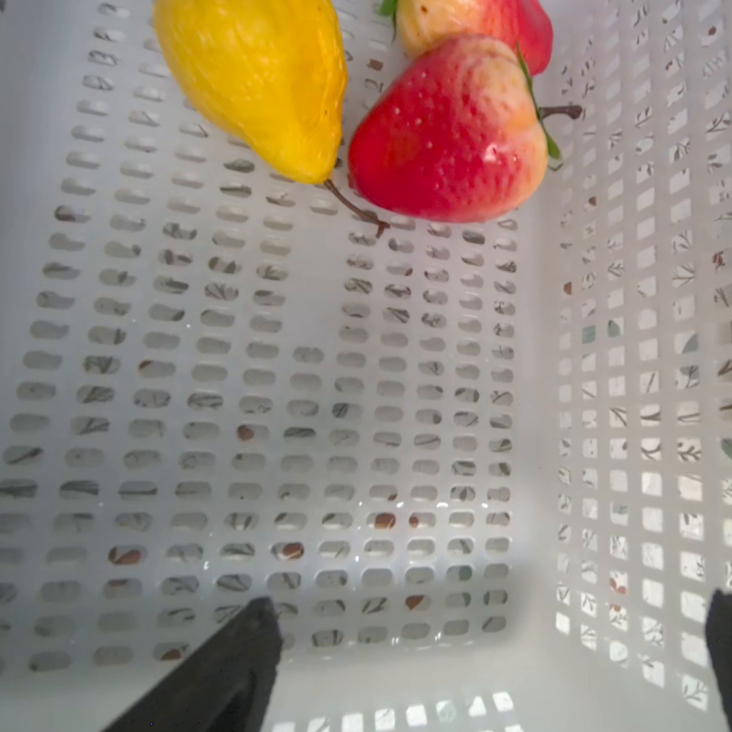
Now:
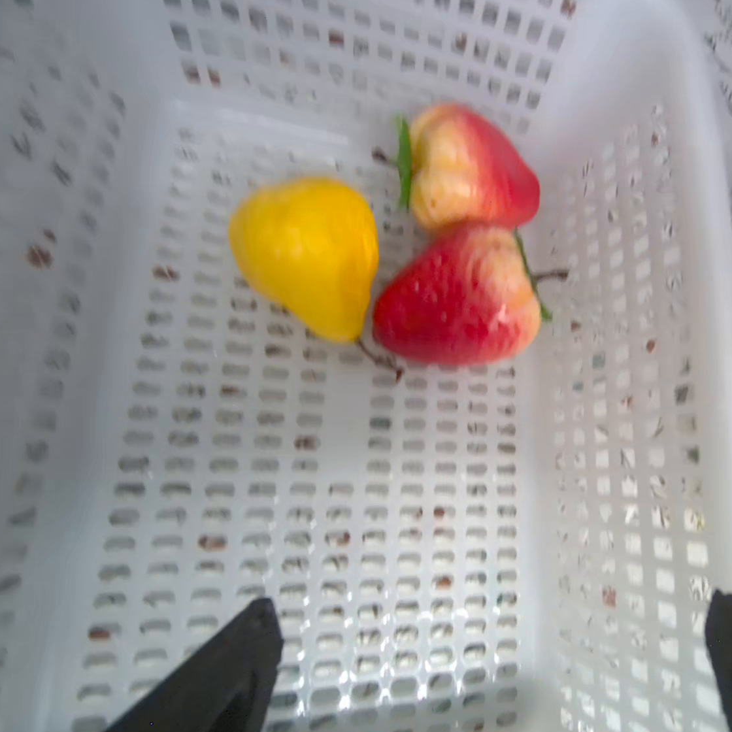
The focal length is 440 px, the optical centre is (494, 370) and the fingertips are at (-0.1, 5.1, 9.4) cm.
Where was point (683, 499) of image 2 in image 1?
[724, 466]
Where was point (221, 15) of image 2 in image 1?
out of view
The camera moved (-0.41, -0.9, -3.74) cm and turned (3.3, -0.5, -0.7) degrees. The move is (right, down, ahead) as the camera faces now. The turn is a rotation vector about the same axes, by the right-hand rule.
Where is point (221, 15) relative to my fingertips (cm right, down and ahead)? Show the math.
In image 1: out of view, so can't triangulate
Depth by eye ~ 18.4 cm
Right of the camera ~ -11.5 cm
Down from the camera ~ -13.9 cm
From the fingertips = (right, down, depth) - fingertips = (-11.5, -13.9, 18.4) - (-0.1, 5.1, 9.4) = (-11.4, -19.0, 9.0) cm
If I closed now, would that point be between the fingertips? no
